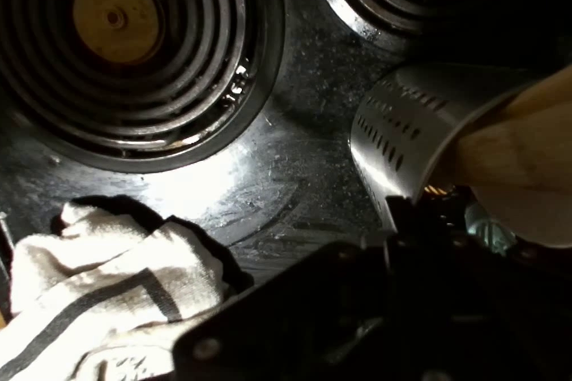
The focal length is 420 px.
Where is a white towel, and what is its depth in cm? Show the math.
Position in the image: (115, 286)
Edge pixels: (12, 292), (223, 292)
Size in the image = 223 - 12 = 211 px
Physical size ~ 15.8 cm
Depth = focal length * physical size / size in the image = 420 * 15.8 / 211 = 31.5 cm
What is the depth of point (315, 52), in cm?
31.5
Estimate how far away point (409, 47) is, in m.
0.316
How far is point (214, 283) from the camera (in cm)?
33.1
